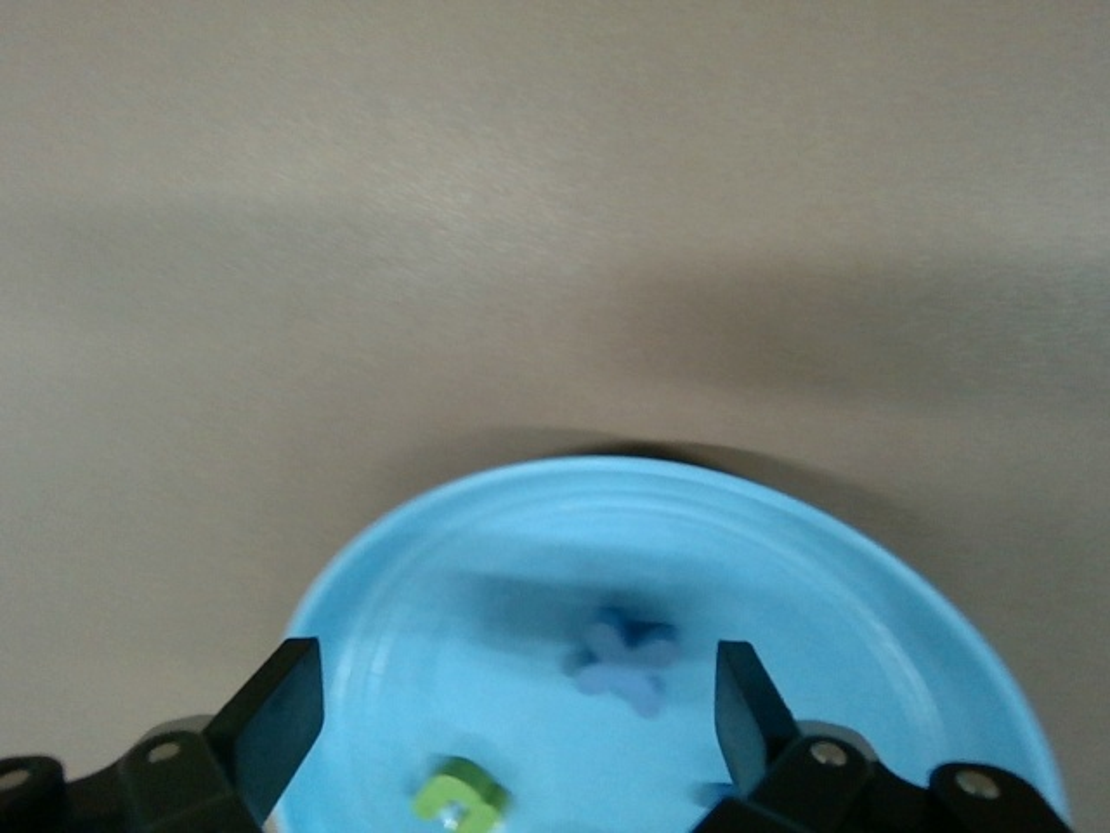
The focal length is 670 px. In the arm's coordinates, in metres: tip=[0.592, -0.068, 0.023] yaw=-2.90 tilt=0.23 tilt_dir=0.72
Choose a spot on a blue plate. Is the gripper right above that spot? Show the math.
Blue plate: pixel (448, 616)
Spot straight below the gripper: (542, 627)
Gap right in the image: about -0.027 m
Gap up in the image: about 0.002 m
Image right, in the arm's axes = (cos(yaw), sin(yaw)) = (cos(-2.90), sin(-2.90)) = (-0.971, -0.239)
Image up, in the arm's axes = (-sin(yaw), cos(yaw)) = (0.239, -0.971)
Move = gap right * image right + gap up * image up = -0.027 * (-0.971, -0.239) + 0.002 * (0.239, -0.971) = (0.027, 0.005) m
New position = tip + move = (0.592, -0.068) + (0.027, 0.005) = (0.619, -0.063) m
Distance to move = sqrt(0.027^2 + 0.005^2) = 0.027 m
Lined up (within 0.02 m)? 0.027 >= 0.02, so no
